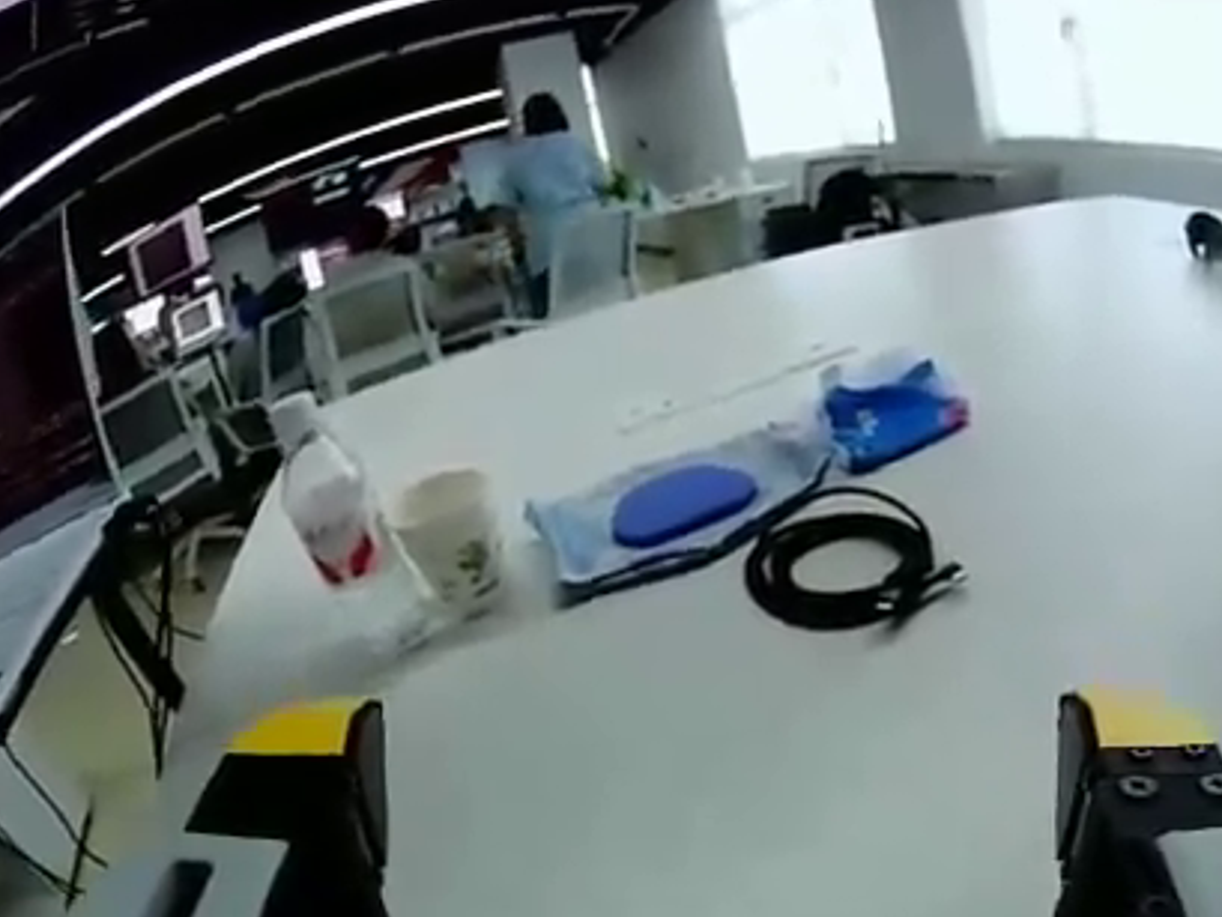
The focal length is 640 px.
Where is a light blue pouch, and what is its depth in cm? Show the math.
Position in the image: (790, 452)
Opposite edges: (553, 555), (831, 462)
Apparent span = sqrt((831 - 553)^2 + (555 - 462)^2) = 293 px
True span ≈ 20.6 cm
Distance = focal length * true span / apparent span = 640 * 20.6 / 293 = 45.0 cm
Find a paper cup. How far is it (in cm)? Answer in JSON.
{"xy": [443, 512], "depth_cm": 36.4}
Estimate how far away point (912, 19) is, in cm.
260.0
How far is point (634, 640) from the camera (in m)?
0.353
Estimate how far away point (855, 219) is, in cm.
271.1
